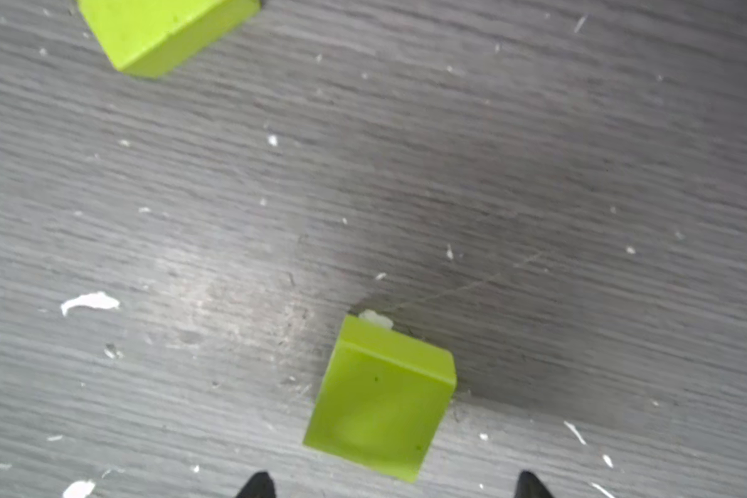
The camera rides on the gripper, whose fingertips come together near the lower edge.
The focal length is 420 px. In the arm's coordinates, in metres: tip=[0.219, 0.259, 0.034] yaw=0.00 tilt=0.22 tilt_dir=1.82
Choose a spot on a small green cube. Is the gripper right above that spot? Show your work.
Small green cube: pixel (382, 398)
Spot straight below the gripper: (407, 484)
Offset right in the image: about -0.006 m
Offset up in the image: about 0.022 m
Image right, in the arm's axes = (cos(yaw), sin(yaw)) = (cos(0.00), sin(0.00)) = (1.000, 0.000)
Image up, in the arm's axes = (-sin(yaw), cos(yaw)) = (0.000, 1.000)
Move = offset right * image right + offset up * image up = -0.006 * (1.000, 0.000) + 0.022 * (0.000, 1.000) = (-0.006, 0.022) m
New position = tip + move = (0.219, 0.259) + (-0.006, 0.022) = (0.213, 0.281) m
Length of the move = sqrt((-0.006)^2 + 0.022^2) = 0.023 m
Lined up (within 0.02 m)? 0.023 >= 0.02, so no
